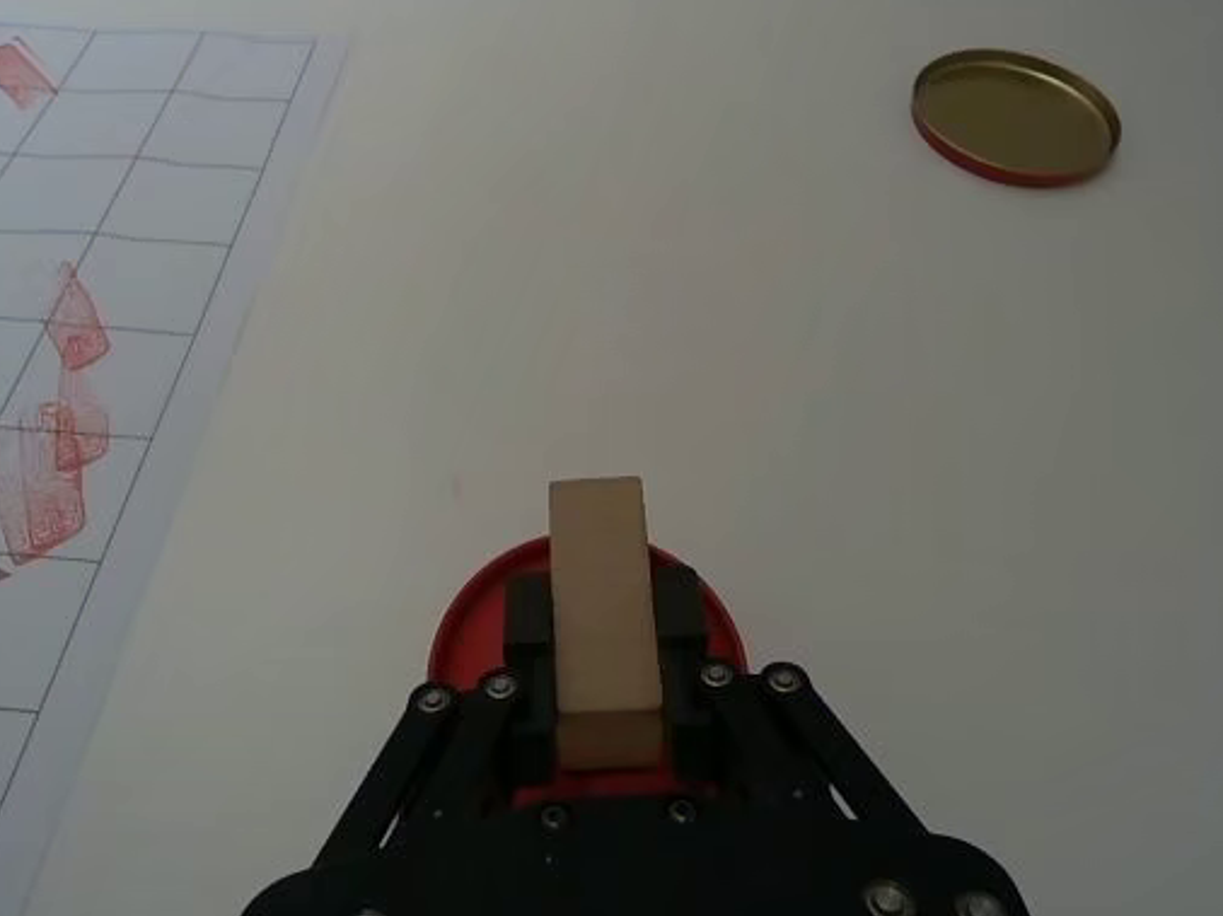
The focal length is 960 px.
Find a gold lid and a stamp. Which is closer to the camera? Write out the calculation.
Gold lid: pixel (1016, 114), depth ≈ 30.6 cm
Stamp: pixel (598, 537), depth ≈ 16.8 cm
Comparison: 16.8 < 30.6
Closer to the camera: stamp
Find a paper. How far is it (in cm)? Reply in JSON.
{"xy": [51, 383], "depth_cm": 24.0}
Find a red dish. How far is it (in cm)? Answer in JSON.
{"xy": [465, 612], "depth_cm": 19.6}
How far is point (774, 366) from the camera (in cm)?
25.0
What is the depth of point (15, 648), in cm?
19.9
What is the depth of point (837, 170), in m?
0.293
